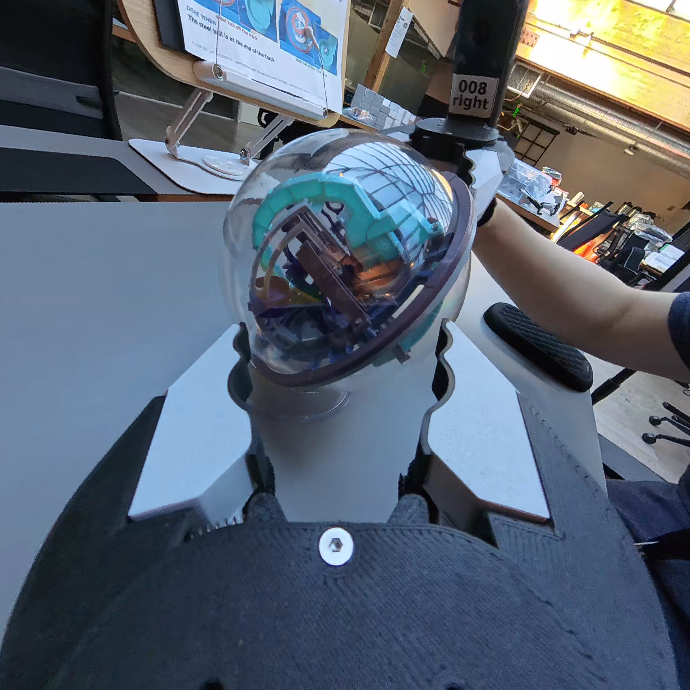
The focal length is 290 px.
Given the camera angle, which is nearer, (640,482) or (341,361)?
(341,361)

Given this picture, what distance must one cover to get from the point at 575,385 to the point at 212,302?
19.49 inches

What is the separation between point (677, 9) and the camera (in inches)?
166.00

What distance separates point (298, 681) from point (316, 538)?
17mm

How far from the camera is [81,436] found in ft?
0.510

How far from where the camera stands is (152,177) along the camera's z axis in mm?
387

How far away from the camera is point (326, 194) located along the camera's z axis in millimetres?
127

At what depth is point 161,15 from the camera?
0.274m

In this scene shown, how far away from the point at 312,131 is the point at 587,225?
2.295m

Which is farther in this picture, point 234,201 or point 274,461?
point 274,461

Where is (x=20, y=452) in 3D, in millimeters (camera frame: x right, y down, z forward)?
(-158, 53, 141)

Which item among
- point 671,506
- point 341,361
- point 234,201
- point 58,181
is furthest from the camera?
point 58,181

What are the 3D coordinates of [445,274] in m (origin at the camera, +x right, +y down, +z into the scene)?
(0.041, -0.029, 0.119)

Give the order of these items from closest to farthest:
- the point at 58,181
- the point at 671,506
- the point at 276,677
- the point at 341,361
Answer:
the point at 276,677
the point at 341,361
the point at 671,506
the point at 58,181

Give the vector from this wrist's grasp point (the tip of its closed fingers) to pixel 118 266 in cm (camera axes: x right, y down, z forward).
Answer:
(-19.8, -5.5, 10.1)

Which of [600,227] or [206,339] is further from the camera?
[600,227]

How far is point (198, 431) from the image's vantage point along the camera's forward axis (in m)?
0.076

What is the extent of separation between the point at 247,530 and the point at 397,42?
548.9cm

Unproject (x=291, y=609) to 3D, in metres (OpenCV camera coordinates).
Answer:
(-0.008, 0.040, 0.043)

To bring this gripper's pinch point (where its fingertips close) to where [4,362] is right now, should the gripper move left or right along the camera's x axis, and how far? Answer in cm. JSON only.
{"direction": "left", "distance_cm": 19.5}

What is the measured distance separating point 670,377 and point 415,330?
15.62 inches

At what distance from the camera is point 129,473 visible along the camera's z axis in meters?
0.066

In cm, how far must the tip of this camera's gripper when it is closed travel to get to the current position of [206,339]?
13.8

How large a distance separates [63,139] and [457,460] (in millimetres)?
568

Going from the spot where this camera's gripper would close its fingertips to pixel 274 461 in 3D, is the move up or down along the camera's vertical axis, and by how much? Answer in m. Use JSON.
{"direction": "down", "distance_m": 0.089}

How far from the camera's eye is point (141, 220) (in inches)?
12.31

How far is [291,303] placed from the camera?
0.427 ft
